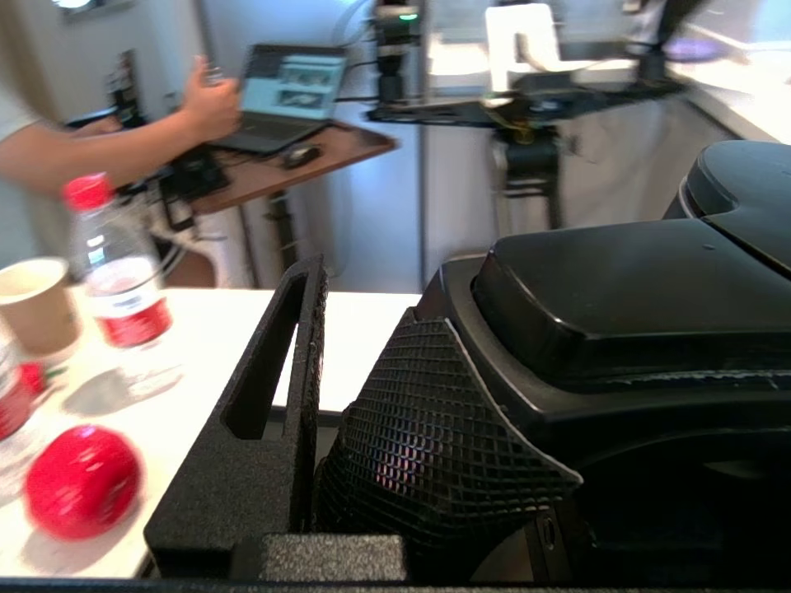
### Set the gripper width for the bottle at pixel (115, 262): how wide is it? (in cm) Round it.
6 cm, roughly.

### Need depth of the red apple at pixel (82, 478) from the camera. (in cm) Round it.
It's about 37 cm away.

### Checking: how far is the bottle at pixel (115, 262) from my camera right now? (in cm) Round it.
About 45 cm from the camera.

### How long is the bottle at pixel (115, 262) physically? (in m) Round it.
It's 0.21 m long.

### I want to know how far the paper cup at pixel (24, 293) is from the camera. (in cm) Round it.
Roughly 55 cm.

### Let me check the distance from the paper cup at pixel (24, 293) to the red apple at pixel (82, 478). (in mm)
They're about 268 mm apart.

